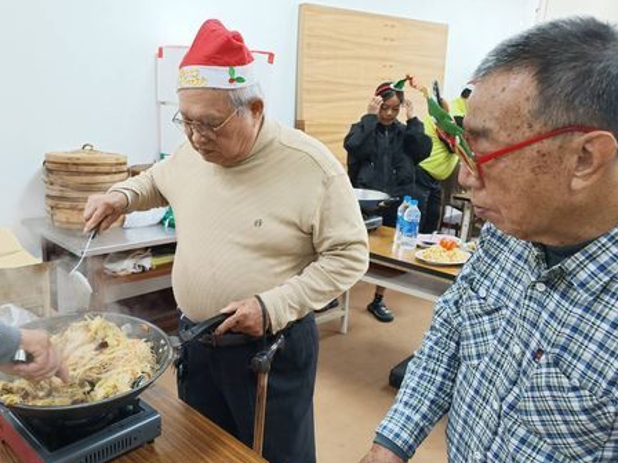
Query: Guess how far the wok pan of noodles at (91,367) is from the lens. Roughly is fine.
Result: approximately 1.2 m
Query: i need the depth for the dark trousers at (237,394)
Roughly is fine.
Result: approximately 1.4 m
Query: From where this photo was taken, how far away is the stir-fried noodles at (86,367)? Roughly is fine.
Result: approximately 1.2 m
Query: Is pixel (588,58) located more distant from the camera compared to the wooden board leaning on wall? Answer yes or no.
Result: no
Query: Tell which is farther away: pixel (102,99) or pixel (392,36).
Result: pixel (392,36)
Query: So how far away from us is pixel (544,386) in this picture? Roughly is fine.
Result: approximately 0.9 m
